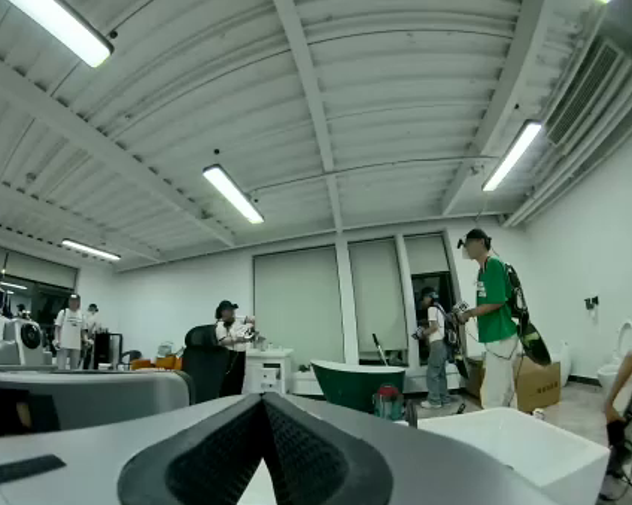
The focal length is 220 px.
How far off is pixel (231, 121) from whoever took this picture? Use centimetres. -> ~189.7 centimetres
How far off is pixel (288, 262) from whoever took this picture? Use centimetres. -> ~415.3 centimetres
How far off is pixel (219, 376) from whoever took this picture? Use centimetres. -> ~111.8 centimetres
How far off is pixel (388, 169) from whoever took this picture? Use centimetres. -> ~285.8 centimetres
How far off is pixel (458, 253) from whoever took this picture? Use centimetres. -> ~361.4 centimetres
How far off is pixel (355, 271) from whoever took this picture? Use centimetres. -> ~398.3 centimetres
